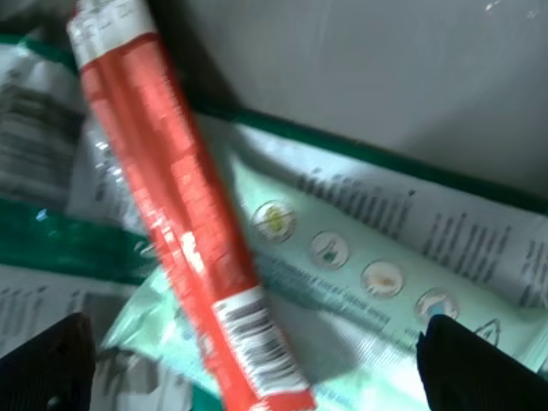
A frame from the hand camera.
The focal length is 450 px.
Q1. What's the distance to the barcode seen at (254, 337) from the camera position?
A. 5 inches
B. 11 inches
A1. A

